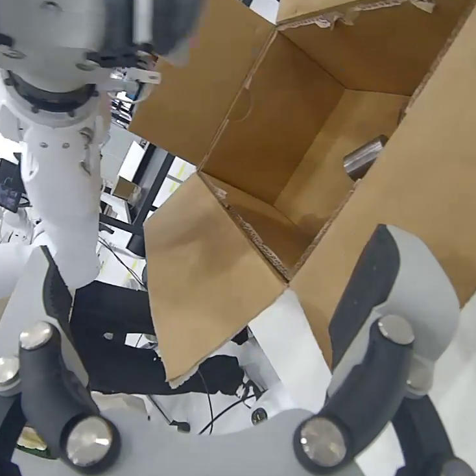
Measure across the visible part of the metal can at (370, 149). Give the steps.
Real span: about 6.2 cm
Edge pixels: (346, 174), (384, 136)
Span in the image = sqrt((384 - 346)^2 + (174 - 136)^2) = 54 px
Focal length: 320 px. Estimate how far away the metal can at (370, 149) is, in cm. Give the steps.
Depth = focal length * real span / span in the image = 320 * 6.2 / 54 = 36.7 cm
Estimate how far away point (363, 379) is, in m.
0.066
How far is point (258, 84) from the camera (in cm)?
46.1
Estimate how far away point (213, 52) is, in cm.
43.6
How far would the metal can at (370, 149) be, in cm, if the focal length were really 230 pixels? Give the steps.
Depth = focal length * real span / span in the image = 230 * 6.2 / 54 = 26.4 cm
